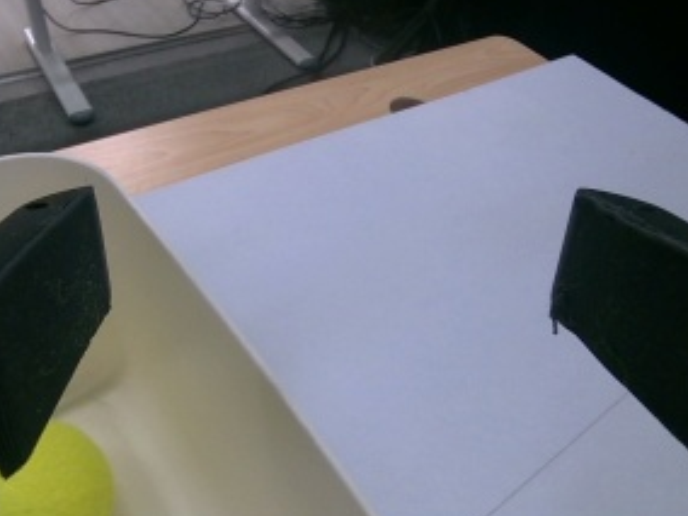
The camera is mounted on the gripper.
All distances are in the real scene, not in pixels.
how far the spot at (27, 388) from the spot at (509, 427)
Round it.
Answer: Close to 29 cm.
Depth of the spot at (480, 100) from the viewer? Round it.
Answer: Its depth is about 56 cm.
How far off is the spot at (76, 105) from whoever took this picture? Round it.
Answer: I'd say 139 cm.
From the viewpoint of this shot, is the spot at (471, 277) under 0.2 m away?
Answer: no
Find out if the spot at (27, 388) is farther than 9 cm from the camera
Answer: no
